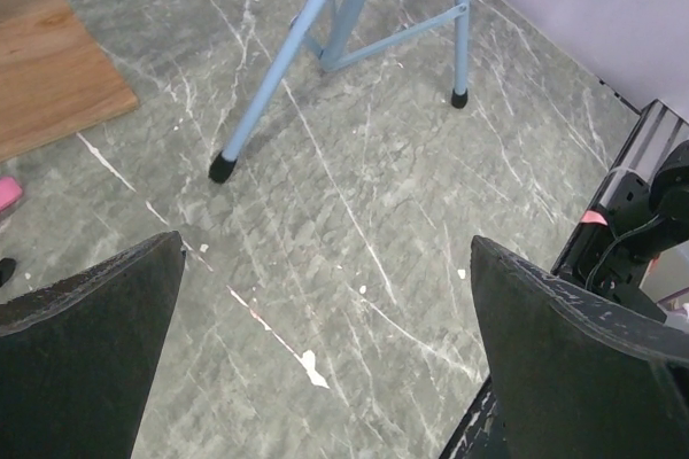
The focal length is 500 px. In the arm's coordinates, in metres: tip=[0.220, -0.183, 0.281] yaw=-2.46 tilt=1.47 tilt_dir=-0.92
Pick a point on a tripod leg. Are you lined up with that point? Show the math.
Tripod leg: at (222, 166)
Where the gripper would land if lowered vertically: (223, 398)
Offset right in the picture: about -0.030 m
Offset up in the picture: about 0.184 m
Picture right, in the arm's axes = (cos(yaw), sin(yaw)) = (cos(-2.46), sin(-2.46)) = (-0.777, -0.630)
Picture up, in the arm's axes = (-sin(yaw), cos(yaw)) = (0.630, -0.777)
Move = offset right * picture right + offset up * picture up = -0.030 * (-0.777, -0.630) + 0.184 * (0.630, -0.777) = (0.139, -0.124) m
Target = tip + move = (0.220, -0.183) + (0.139, -0.124) = (0.359, -0.307) m
Distance to move = sqrt(0.139^2 + (-0.124)^2) = 0.186 m
Lined up (within 0.02 m)? 0.186 >= 0.02, so no
